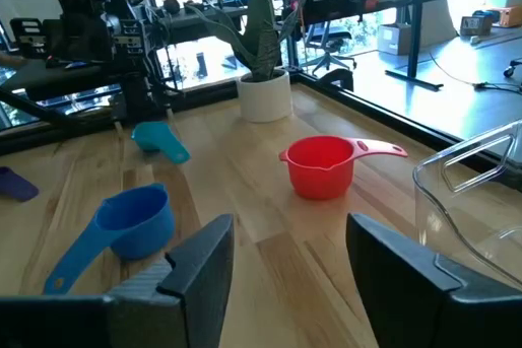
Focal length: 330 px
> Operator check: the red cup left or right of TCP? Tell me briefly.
From the hand's current position, the red cup is to the right.
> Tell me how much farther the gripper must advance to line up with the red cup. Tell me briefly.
The approach-axis offset between the TCP and the red cup is 0.287 m.
